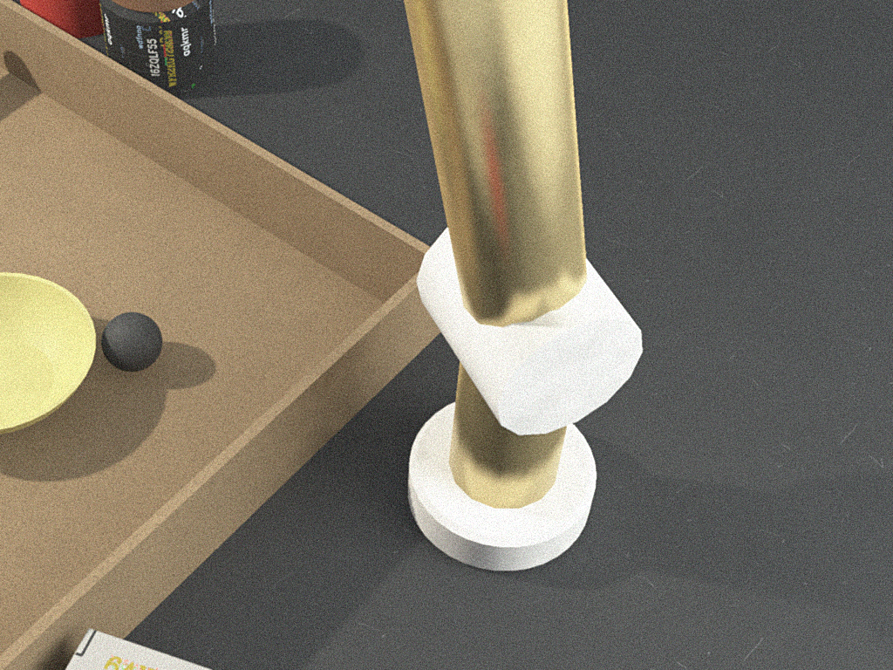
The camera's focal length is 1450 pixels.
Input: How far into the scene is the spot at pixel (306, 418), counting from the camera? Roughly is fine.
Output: The camera is 0.90m from the spot at pixel (306, 418).
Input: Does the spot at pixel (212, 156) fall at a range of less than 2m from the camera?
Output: Yes
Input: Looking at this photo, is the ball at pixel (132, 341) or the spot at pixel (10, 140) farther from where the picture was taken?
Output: The spot at pixel (10, 140) is further away.
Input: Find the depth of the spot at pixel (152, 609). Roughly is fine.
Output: I'd say 0.86m.
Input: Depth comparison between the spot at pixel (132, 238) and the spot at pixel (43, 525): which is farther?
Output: It's the spot at pixel (132, 238).
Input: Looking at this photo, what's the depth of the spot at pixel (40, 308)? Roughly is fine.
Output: The spot at pixel (40, 308) sits about 0.98m away.
